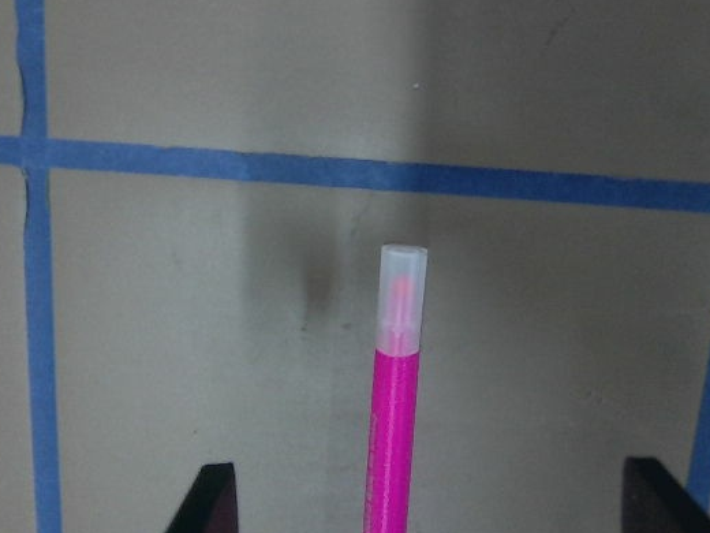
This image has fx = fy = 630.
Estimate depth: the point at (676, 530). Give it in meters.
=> ~0.118 meters
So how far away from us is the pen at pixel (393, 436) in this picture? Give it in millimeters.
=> ~220 millimeters
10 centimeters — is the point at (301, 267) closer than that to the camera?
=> No
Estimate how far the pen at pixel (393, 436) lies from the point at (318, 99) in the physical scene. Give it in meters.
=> ~0.117 meters
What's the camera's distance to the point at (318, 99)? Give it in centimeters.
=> ~20.7 centimeters
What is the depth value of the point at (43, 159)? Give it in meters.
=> ~0.218 meters
